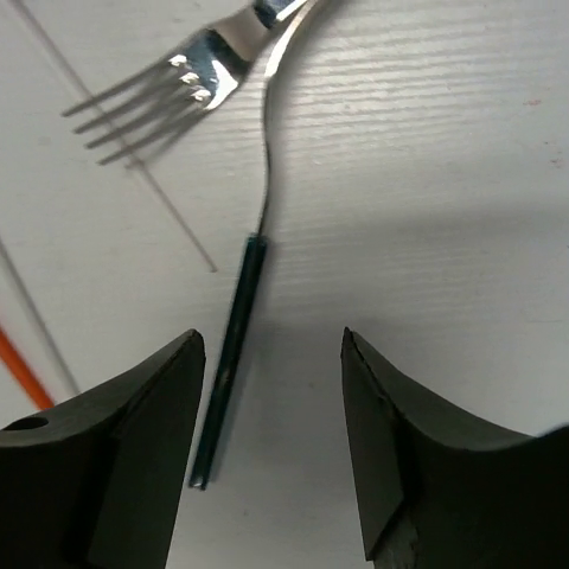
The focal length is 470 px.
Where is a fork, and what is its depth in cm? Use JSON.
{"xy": [190, 82], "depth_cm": 16.8}
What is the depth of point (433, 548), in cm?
6.5
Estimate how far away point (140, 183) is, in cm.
18.0
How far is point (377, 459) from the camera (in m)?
0.09
